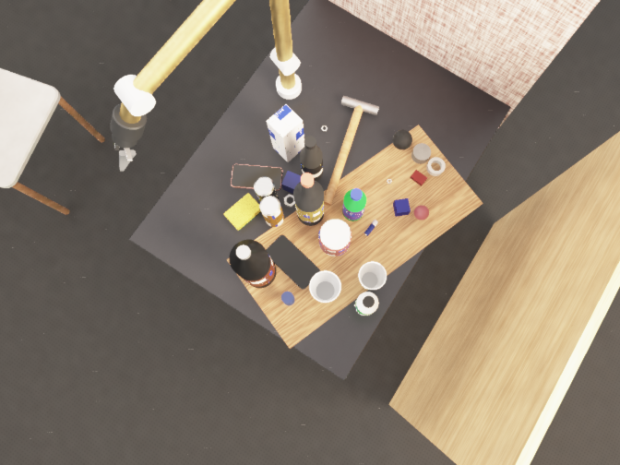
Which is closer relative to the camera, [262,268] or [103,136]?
[262,268]

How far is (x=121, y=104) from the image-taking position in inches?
44.16

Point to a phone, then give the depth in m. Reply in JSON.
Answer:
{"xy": [252, 172], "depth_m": 1.497}

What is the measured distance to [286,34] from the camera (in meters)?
1.265

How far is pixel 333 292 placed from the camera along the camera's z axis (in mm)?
1419

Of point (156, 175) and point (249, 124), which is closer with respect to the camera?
point (249, 124)

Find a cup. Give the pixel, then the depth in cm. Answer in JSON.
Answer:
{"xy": [325, 286], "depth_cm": 142.3}

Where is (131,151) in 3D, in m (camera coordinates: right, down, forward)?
(-0.409, -0.186, 1.225)

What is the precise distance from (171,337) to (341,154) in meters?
1.311

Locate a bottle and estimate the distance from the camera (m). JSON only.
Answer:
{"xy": [353, 204], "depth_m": 1.334}

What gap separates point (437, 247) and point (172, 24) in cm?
174.3

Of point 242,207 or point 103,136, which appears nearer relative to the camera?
point 242,207

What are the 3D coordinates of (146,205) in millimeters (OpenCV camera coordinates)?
(-763, -127, 2485)

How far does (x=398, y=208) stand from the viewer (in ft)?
4.689

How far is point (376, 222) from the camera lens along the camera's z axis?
57.06 inches

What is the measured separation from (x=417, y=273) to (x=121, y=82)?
1649 mm

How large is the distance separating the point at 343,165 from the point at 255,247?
0.433 meters

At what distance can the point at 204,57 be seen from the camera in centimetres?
264.4

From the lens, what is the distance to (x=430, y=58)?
1.565m

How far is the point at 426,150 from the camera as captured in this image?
1.472 metres
